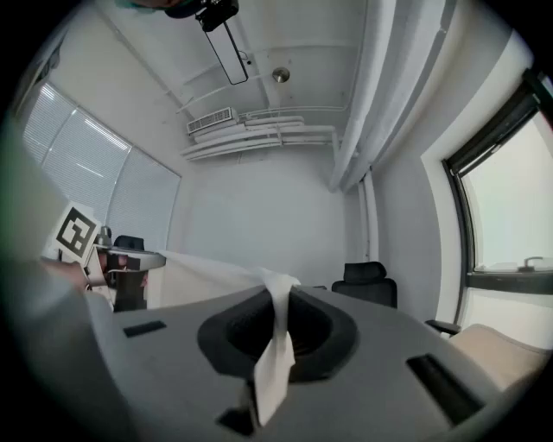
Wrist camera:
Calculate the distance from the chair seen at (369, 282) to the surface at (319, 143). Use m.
Best guess: 1.94 metres.
